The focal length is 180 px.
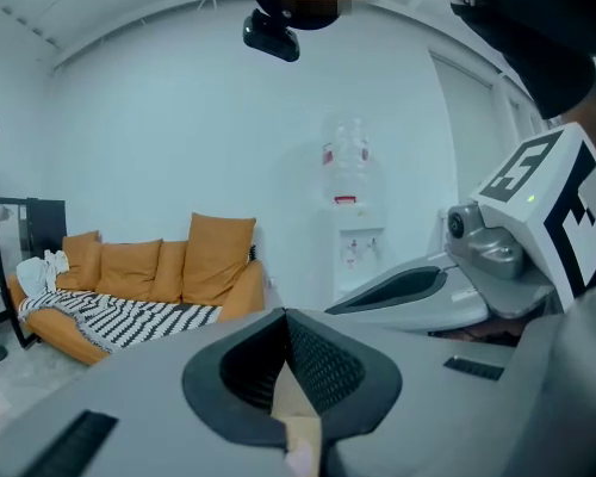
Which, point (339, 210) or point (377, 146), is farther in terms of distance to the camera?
point (377, 146)

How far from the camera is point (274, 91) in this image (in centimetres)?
102.6

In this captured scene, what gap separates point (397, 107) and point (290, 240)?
1.346m

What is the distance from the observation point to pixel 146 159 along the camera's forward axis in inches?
38.51

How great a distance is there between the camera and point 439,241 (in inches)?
53.54

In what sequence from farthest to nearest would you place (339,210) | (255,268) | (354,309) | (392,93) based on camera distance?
(392,93)
(255,268)
(339,210)
(354,309)

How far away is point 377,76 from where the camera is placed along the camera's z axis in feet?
3.561

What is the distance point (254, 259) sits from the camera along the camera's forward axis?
46.92 inches

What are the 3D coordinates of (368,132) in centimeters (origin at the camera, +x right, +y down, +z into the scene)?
(52.7, -75.7, 115.5)

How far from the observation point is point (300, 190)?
1.158 m

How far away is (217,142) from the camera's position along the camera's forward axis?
3.411 feet

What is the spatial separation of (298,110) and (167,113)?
965mm

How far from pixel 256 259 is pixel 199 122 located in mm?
1045

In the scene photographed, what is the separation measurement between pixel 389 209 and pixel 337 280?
0.701 metres

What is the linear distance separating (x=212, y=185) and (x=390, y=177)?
126.0 cm

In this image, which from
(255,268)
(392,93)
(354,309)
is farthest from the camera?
(392,93)

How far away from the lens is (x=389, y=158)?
47.30 inches

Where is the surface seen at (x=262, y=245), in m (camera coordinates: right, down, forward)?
(-0.233, 0.045, 1.183)

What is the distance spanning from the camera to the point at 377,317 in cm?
11.2

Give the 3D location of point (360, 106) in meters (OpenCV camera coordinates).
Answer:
(0.479, -0.961, 1.115)

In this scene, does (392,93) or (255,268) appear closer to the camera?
(255,268)

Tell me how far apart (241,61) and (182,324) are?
5.704 feet
